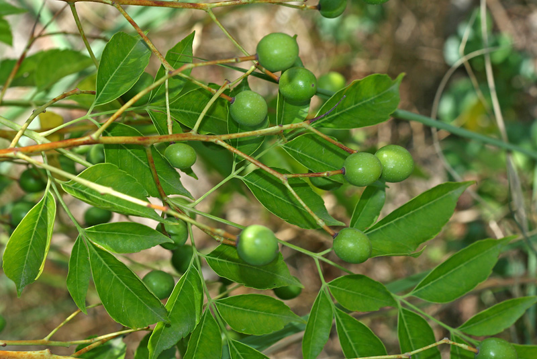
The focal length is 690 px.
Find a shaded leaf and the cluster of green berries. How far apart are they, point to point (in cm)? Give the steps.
Shaded leaf: at (415, 220), depth: about 25.4 cm
Cluster of green berries: at (378, 166), depth: about 23.3 cm
Gap in the image plane: about 2.6 cm
Depth gap = 25.4 - 23.3 = 2.1 cm
Total distance = sqrt(gap in the image plane^2 + depth gap^2) = sqrt(2.6^2 + 2.1^2) = 3.3 cm
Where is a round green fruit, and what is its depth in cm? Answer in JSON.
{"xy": [277, 52], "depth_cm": 23.0}
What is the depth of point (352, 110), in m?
0.241
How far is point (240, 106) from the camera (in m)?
0.235
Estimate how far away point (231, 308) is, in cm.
24.7
